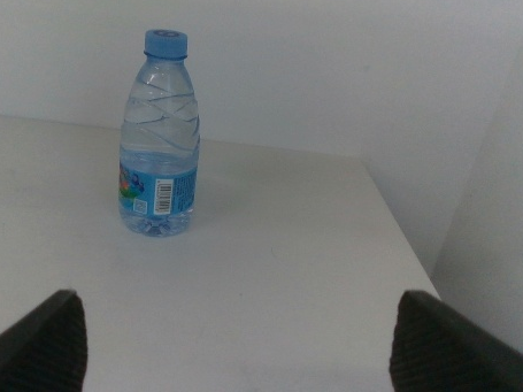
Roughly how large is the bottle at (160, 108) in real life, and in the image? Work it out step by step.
Real span: about 17.1 cm
Edges: (157, 236), (162, 30)
Apparent span = sqrt((162 - 157)^2 + (236 - 30)^2) = 206 px
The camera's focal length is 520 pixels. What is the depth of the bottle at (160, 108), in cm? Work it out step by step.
Depth = focal length * real span / apparent span = 520 * 17.1 / 206 = 43.2 cm
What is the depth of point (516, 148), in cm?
58.1
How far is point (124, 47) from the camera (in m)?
0.597
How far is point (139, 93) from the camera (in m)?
0.412
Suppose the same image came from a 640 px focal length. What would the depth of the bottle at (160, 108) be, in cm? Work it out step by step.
Depth = focal length * real span / apparent span = 640 * 17.1 / 206 = 53.1 cm
